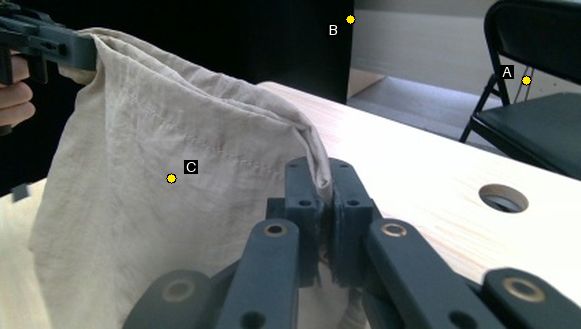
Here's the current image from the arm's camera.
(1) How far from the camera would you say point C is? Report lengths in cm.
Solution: 16.1 centimetres
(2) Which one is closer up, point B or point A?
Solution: point A
